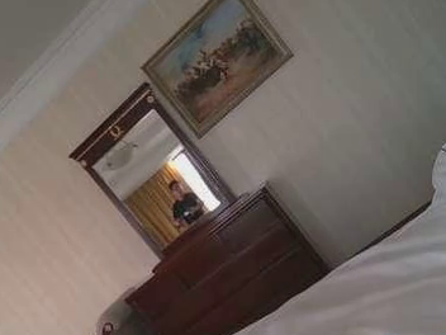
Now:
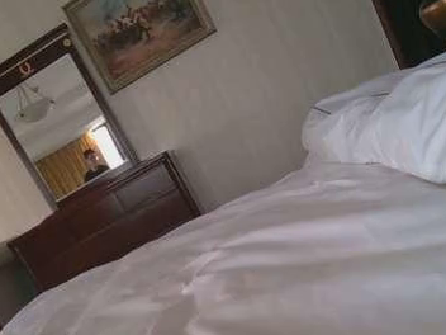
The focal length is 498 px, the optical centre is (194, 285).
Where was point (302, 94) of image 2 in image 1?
[392, 99]
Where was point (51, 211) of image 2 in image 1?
[158, 260]
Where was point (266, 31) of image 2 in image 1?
[345, 43]
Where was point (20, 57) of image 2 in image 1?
[110, 122]
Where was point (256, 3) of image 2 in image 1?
[330, 18]
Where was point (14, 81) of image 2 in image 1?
[107, 145]
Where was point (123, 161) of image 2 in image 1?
[220, 201]
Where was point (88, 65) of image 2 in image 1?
[172, 115]
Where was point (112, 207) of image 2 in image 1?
[218, 249]
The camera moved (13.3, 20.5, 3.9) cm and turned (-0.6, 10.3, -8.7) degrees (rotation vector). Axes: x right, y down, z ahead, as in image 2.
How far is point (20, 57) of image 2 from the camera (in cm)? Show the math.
Match in image 1: (110, 122)
Lens distortion: small
Without the rotation = (110, 122) rotated by (0.6, -10.3, 8.7) degrees = (42, 91)
Parallax in y = 91 - 57 = 34 px
Pixels from centre = 91 - 285 = -194 px
Depth = (focal length × move down - pixels from centre × move ahead) / parallax = (498 × 20.5 - (-194) × 3.9) / 34 = (10209 - (-756.6)) / 34 = 10965.6 / 34 = 322.5 cm
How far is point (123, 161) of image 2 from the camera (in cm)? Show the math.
Match in image 1: (220, 201)
Lens distortion: small
Without the rotation = (220, 201) rotated by (0.6, -10.3, 8.7) degrees = (143, 193)
Parallax in y = 193 - 161 = 32 px
Pixels from centre = 193 - 285 = -92 px
Depth = (focal length × move down - pixels from centre × move ahead) / parallax = (498 × 20.5 - (-92) × 3.9) / 32 = (10209 - (-358.8)) / 32 = 10567.8 / 32 = 330.2 cm
